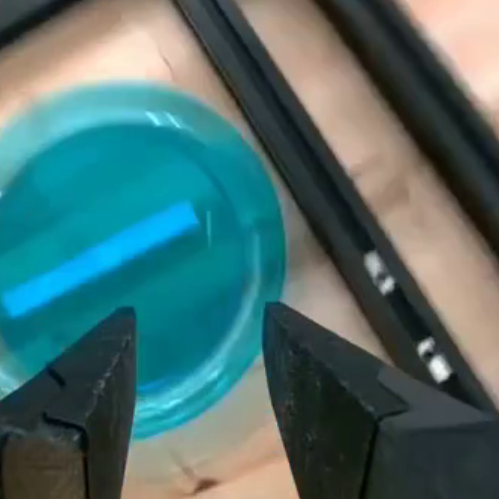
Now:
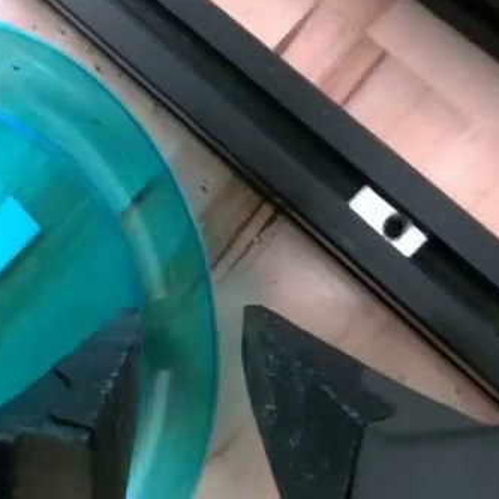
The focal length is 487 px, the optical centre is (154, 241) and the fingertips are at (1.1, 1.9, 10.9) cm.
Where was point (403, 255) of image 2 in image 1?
[382, 294]
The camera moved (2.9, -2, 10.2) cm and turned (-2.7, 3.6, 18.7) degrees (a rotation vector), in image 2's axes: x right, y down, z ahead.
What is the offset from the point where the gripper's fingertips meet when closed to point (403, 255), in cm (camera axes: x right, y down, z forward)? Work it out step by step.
In image 1: (382, 294)
Lens distortion: small
Without the rotation = (382, 294) rotated by (2.7, -3.6, -18.7) degrees = (347, 201)
Parallax in x = 347 - 403 = -56 px
Pixels from centre = 347 - 154 = 193 px
Depth = (focal length × move right - pixels from centre × move ahead) / parallax = (487 × 2.9 - 193 × 10.2) / (-56) = (1412.3 - 1968.6) / (-56) = -556.3 / (-56) = 9.9 cm
Right of the camera = (x - centre x) × depth / focal length = (403 - 154) × 9.9 / 487 = 5.1 cm
Down from the camera = (y - centre y) × depth / focal length = (255 - 241) × 9.9 / 487 = 0.3 cm
Offset = (right, down, depth) - fingertips = (5.1, 0.3, 9.9) - (1.1, 1.9, 10.9) = (4.0, -1.6, -1.0) cm
Would closing now pinch that exact spot? maybe
